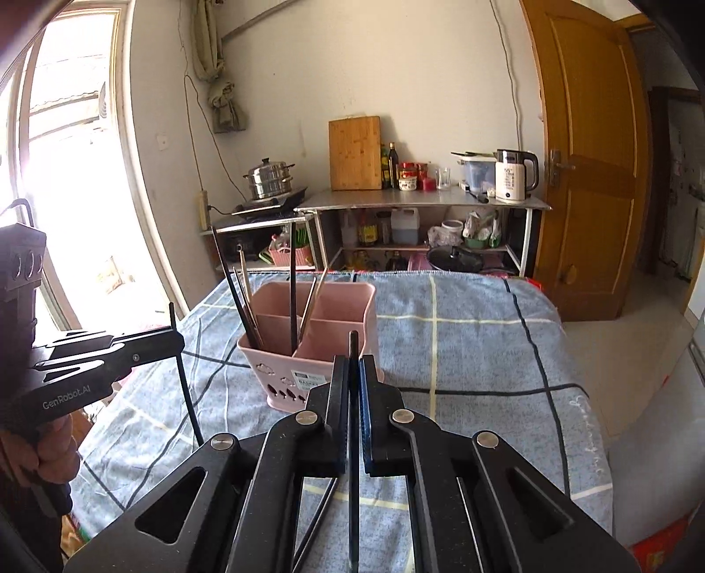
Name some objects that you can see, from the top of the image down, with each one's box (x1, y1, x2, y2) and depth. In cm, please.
- wooden cutting board: [329, 116, 382, 190], 137.1 cm
- dark glass bottle: [389, 142, 399, 189], 137.5 cm
- white electric kettle: [495, 149, 538, 204], 94.2 cm
- clear plastic container: [459, 156, 496, 192], 114.8 cm
- red lidded jar: [399, 162, 418, 179], 137.0 cm
- clear plastic container: [391, 208, 420, 245], 146.7 cm
- clear plastic container: [340, 209, 358, 247], 152.5 cm
- clear plastic container: [376, 211, 392, 245], 150.9 cm
- pink plastic basket: [269, 245, 314, 267], 135.8 cm
- pink plastic basket: [238, 281, 379, 412], 29.0 cm

